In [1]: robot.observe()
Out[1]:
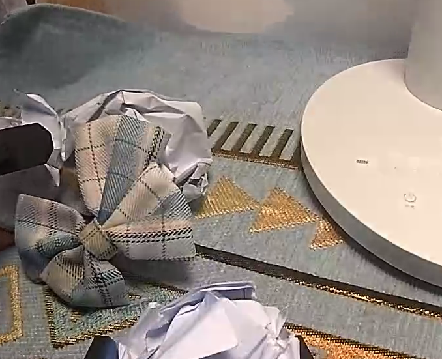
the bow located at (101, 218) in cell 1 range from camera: 142 mm
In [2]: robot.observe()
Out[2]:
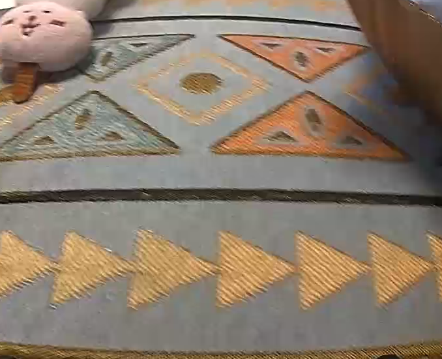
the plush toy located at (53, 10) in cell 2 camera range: 174 mm
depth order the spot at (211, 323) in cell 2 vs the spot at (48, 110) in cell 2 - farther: The spot at (48, 110) in cell 2
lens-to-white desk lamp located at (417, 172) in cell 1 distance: 154 mm
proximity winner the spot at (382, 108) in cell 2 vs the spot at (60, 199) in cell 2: The spot at (60, 199) in cell 2
